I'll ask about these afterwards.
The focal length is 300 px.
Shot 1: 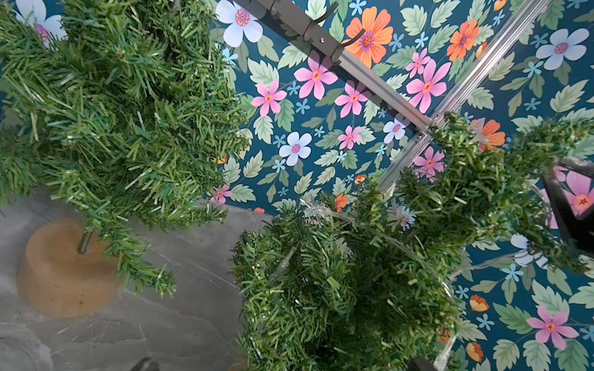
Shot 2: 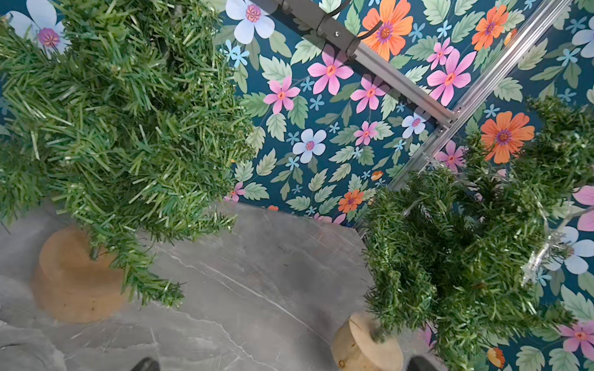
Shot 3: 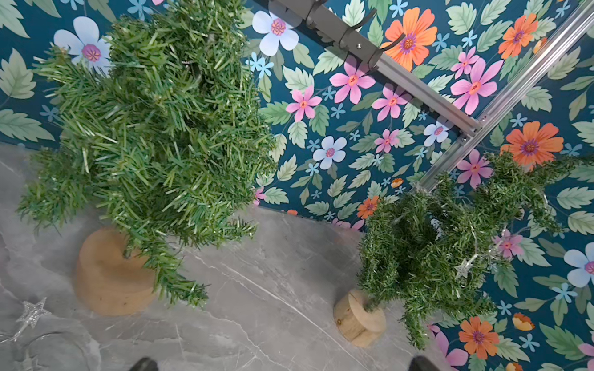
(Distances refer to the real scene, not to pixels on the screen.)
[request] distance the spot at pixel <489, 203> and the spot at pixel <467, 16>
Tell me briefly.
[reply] About 0.387 metres.
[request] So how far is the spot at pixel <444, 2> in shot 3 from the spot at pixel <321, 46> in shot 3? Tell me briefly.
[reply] That's roughly 0.242 metres.
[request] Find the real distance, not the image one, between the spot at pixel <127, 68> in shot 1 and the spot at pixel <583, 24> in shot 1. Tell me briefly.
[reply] Roughly 0.908 metres in a straight line.
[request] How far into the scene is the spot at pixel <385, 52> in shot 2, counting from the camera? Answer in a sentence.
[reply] The spot at pixel <385, 52> in shot 2 sits about 0.641 metres away.
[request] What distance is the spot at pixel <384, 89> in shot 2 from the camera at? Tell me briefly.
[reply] That's 0.701 metres.
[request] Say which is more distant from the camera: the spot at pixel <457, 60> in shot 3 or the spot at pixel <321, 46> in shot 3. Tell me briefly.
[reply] The spot at pixel <457, 60> in shot 3, it's more distant.
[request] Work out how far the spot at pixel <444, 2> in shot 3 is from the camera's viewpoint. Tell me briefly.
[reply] Estimated at 0.582 metres.
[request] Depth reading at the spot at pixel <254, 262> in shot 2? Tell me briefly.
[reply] That's 0.592 metres.
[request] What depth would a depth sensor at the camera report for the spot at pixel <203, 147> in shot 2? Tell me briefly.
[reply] Depth: 0.252 metres.
